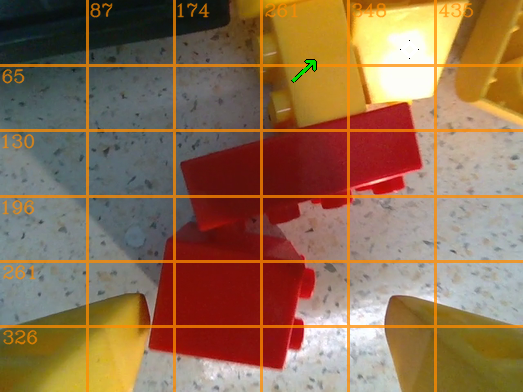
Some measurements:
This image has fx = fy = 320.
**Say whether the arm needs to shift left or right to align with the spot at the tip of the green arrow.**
Right.

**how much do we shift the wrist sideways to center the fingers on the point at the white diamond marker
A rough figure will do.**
Right: 4 cm.

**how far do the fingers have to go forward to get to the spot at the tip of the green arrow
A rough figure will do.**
2 cm.

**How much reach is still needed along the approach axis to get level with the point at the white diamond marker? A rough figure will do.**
3 cm.

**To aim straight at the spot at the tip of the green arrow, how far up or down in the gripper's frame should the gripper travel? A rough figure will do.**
Up: 7 cm.

